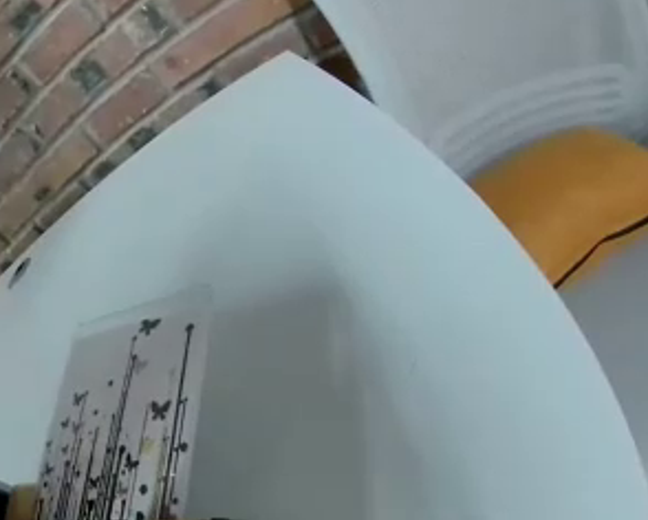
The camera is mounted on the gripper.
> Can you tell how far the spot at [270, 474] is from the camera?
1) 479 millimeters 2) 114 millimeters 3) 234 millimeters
2)
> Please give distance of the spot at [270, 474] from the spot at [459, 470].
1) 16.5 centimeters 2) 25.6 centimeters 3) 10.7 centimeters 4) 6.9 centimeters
4)
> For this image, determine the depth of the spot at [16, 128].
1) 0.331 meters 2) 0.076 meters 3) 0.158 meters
1)
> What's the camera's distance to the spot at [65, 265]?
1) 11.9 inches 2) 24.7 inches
1)
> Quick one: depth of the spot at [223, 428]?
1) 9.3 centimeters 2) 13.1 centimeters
2)
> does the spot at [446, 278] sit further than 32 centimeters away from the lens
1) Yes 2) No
2)
